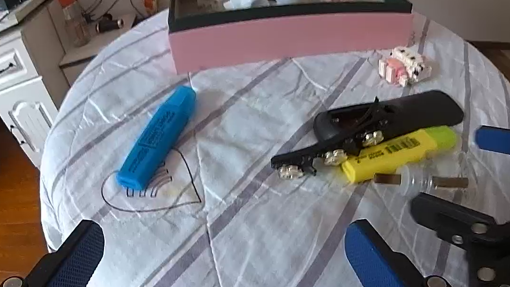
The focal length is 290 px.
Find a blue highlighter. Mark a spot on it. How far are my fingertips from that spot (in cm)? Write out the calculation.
Where the fingertips would meet: at (221, 213), depth ≈ 13.1 cm
Blue highlighter: at (158, 137), depth ≈ 20.7 cm
Forward = object depth - fingertip depth = 20.7 - 13.1 = 7.6 cm
Right of the fingertips ≈ -4.6 cm
Down from the fingertips ≈ -3.5 cm
Distance = √(forward² + right² + down²) = √(7.6² + (-4.6)² + (-3.5)²) = 9.5 cm
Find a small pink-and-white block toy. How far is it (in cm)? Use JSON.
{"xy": [406, 66], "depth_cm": 23.6}
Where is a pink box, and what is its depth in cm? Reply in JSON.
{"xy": [290, 35], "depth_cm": 27.4}
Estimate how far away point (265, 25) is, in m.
0.265
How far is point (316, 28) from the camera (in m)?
0.271
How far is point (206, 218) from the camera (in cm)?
16.6
